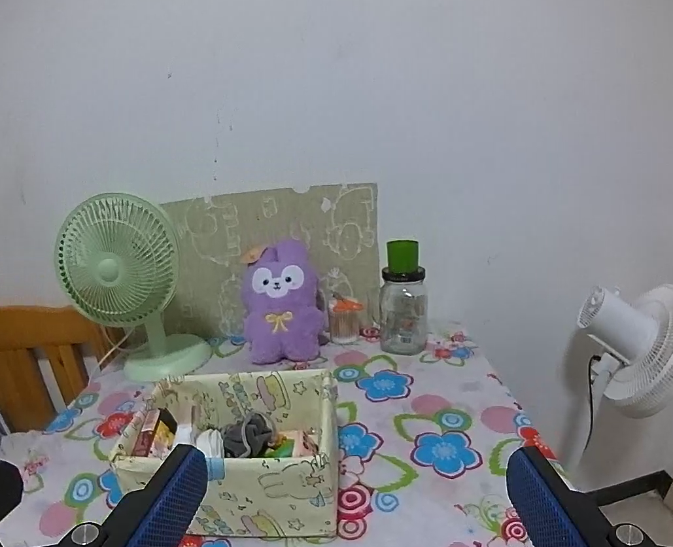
Which of these two is further from the camera: the surface at (169,116), the surface at (611,474)?
A) the surface at (611,474) B) the surface at (169,116)
=> A)
Which of these two is further from the camera: the surface at (442,12), the surface at (645,441)?
A) the surface at (645,441) B) the surface at (442,12)
=> A)
Which of these two is further from the camera: the surface at (362,422), the surface at (505,51)?
A) the surface at (505,51) B) the surface at (362,422)
=> A)
Is the surface at (250,121) less than 100 cm from the camera?
A) Yes B) No
=> A)
